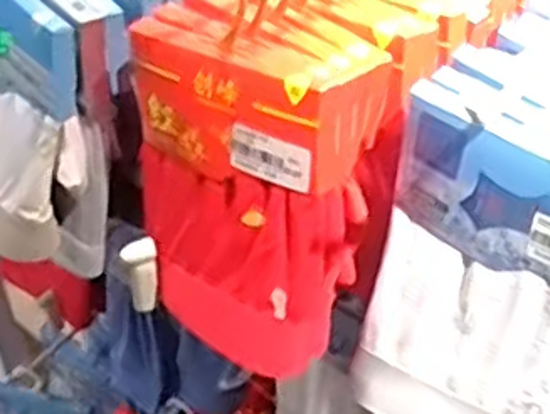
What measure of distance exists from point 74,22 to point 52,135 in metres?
0.07

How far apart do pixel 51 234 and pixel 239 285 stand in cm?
18.1

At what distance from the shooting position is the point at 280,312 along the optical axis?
0.49 meters

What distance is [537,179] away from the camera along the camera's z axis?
1.351ft

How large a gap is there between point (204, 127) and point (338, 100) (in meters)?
0.08

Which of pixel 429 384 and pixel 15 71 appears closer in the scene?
pixel 429 384

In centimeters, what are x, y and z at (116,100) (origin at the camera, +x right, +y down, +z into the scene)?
(-9.7, -6.6, 57.6)

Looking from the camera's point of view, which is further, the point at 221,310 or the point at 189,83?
the point at 221,310

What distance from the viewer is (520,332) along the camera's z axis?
45.3 centimetres

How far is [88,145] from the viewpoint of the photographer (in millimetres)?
572

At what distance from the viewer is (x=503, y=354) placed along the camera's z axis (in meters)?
0.46

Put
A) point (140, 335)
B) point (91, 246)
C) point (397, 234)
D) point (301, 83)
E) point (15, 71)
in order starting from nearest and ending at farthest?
point (301, 83), point (397, 234), point (15, 71), point (91, 246), point (140, 335)

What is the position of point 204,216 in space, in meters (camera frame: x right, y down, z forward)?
(-0.038, 0.005, 0.508)

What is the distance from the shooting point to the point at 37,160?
0.58 metres

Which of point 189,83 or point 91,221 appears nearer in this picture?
point 189,83

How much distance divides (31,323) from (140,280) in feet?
1.79

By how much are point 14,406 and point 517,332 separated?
73.9 centimetres

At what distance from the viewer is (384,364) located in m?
0.51

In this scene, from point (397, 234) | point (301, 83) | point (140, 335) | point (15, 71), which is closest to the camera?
point (301, 83)

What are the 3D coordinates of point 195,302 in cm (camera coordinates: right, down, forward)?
(-4.4, 5.3, 53.5)

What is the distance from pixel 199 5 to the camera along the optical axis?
1.670 feet

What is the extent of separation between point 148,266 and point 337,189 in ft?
0.47

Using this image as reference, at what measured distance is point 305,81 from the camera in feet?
1.42
